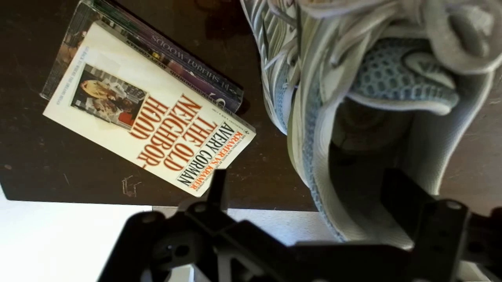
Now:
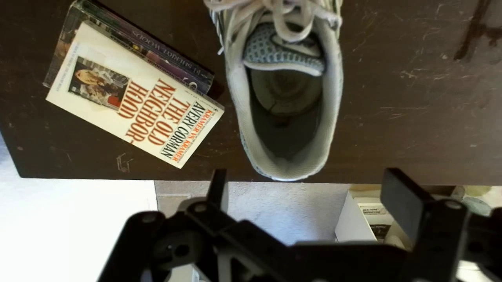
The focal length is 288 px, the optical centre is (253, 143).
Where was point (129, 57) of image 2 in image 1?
[148, 67]
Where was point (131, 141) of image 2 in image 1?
[144, 165]
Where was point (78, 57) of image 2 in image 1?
[86, 65]
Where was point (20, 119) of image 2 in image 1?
[10, 134]
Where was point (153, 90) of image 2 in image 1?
[175, 107]
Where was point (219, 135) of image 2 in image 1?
[243, 158]
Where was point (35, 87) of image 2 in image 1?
[30, 97]
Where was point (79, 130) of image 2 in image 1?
[79, 148]
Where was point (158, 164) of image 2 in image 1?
[170, 189]
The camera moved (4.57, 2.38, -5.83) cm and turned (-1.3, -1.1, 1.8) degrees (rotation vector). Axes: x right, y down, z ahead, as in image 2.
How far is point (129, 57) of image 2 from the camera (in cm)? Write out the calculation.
In image 1: (148, 67)
Lens distortion: small
Corrected for the turn = (148, 67) rotated by (1.3, 1.1, -1.8) degrees = (151, 64)
Shift in x = 151 - 129 = 22 px
Pixels from centre = 151 - 253 = -102 px
Depth = (focal length * move right - pixels from centre * move ahead) / shift = (288 * 4.57 - (-102) * (-5.83)) / 22 = (1316.16 - 594.66) / 22 = 721.5 / 22 = 32.8 cm
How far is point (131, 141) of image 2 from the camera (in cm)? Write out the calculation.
In image 1: (144, 165)
Lens distortion: small
Corrected for the turn = (144, 165) rotated by (1.3, 1.1, -1.8) degrees = (151, 162)
Shift in y = 162 - 141 = 21 px
Pixels from centre = 162 - 143 = 19 px
Depth = (focal length * move down - pixels from centre * move ahead) / shift = (288 * 2.38 - 19 * (-5.83)) / 21 = (685.44 - (-110.77)) / 21 = 796.21 / 21 = 37.9 cm
